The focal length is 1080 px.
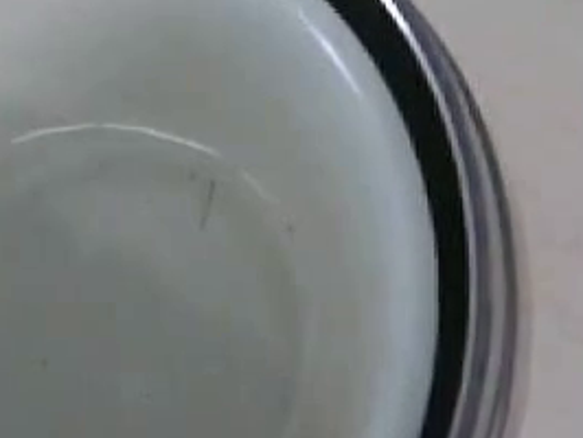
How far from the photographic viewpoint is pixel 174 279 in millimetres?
206

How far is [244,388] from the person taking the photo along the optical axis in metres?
0.200

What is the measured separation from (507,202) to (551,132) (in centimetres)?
1.6

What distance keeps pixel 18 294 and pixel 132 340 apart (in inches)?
0.97

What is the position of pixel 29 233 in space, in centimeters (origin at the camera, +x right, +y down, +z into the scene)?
(-5.1, 0.3, 21.1)

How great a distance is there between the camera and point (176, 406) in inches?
8.01

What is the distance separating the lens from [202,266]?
0.204 metres

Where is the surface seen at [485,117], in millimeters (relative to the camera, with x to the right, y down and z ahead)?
(39, -21, 220)

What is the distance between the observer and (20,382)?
0.210m

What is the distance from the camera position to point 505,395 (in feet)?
0.670

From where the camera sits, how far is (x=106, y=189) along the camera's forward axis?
20.8cm

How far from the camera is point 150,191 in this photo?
206 mm

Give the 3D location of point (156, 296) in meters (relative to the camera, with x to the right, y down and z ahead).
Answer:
(-0.026, 0.015, 0.207)

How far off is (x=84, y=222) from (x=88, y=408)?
0.118 ft

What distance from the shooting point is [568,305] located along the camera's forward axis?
0.206 m
